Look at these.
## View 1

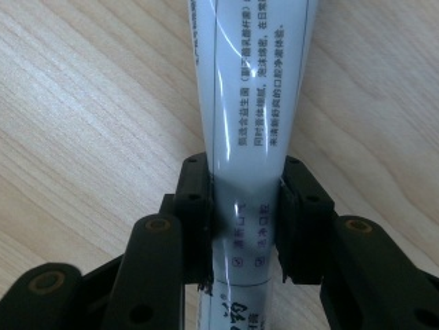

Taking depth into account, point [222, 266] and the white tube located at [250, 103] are 47 mm apart.
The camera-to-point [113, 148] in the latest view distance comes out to 114 mm.
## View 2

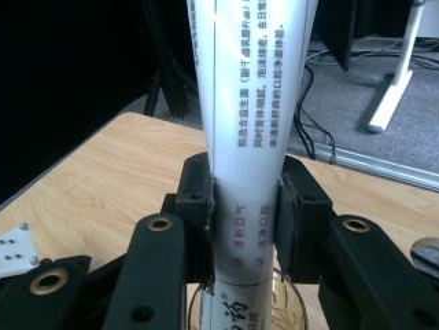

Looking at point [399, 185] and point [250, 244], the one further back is point [399, 185].
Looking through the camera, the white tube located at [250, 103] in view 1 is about 76 mm away.
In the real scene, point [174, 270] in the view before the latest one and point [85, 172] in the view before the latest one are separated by 76 mm, point to point.
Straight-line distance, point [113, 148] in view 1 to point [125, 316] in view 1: 78 mm.
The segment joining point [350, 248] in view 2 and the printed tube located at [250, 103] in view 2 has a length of 41 mm.
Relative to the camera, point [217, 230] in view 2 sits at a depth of 91 mm.
